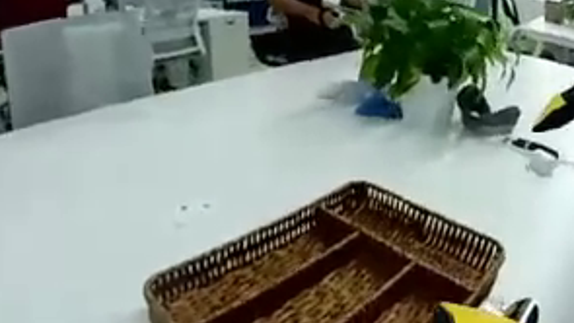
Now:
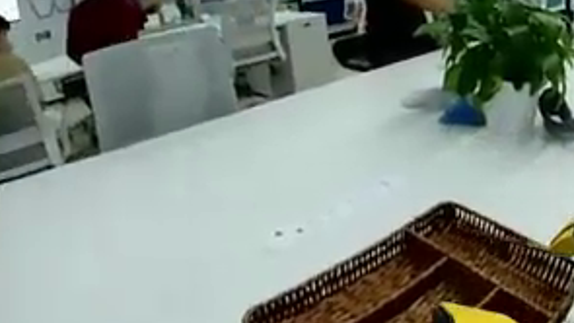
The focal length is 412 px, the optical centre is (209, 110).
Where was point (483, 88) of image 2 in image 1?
[400, 79]
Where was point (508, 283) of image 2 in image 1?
[426, 260]
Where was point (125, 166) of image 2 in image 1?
[39, 142]
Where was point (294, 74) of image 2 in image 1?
[213, 70]
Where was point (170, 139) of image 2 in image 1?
[82, 118]
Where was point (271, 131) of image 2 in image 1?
[184, 114]
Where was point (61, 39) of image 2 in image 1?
out of view
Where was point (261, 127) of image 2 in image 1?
[177, 110]
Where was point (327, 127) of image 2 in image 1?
[241, 112]
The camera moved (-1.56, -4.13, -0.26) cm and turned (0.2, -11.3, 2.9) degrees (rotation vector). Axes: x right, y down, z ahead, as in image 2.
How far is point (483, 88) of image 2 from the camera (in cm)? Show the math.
Same point in image 1: (400, 79)
Lens distortion: too large to triangulate
Estimated depth: about 71.5 cm
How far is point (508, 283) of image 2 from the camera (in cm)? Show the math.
Same point in image 1: (426, 260)
Lens distortion: too large to triangulate
Estimated depth: about 38.2 cm
